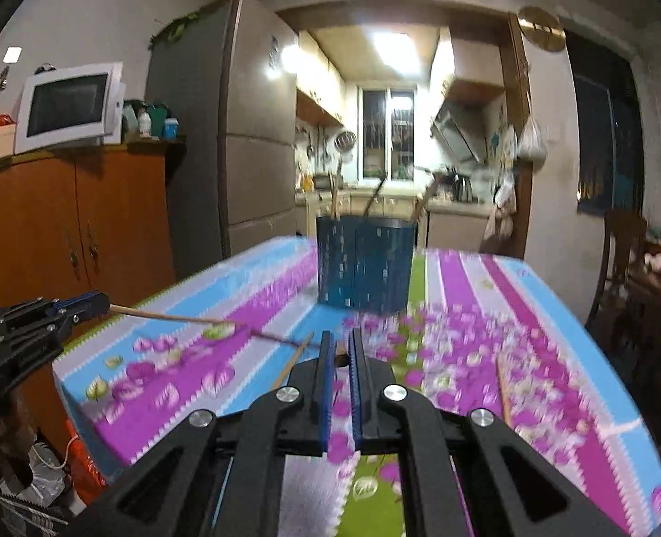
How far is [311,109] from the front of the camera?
2.445 m

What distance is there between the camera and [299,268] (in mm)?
622

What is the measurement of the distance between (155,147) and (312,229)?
1309mm

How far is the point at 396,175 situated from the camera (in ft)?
11.532

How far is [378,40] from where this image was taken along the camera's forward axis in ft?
6.490

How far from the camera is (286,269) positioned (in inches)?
24.20

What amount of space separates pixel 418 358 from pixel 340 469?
17.3cm

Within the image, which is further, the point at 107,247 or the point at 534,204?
the point at 534,204

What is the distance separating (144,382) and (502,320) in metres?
0.503

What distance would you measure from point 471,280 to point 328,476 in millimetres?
496

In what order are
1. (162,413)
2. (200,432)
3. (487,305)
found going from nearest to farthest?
(200,432), (162,413), (487,305)

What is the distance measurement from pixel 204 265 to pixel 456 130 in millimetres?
2306

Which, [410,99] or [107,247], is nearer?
[107,247]

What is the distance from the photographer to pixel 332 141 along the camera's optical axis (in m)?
3.442

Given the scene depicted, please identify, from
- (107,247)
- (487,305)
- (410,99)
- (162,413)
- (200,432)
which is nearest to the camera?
(200,432)

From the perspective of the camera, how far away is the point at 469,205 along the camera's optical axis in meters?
1.780

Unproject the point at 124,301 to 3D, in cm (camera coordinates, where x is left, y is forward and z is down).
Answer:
(73.3, 79.3, 11.4)

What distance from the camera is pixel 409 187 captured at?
339.6 cm

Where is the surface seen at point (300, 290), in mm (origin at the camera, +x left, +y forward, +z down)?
(55, 503, 39)

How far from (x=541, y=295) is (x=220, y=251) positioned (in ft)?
3.453

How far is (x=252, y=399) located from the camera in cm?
24.8

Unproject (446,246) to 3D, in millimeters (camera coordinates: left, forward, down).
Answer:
(-752, 1713, -148)

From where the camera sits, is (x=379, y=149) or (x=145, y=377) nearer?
(x=145, y=377)
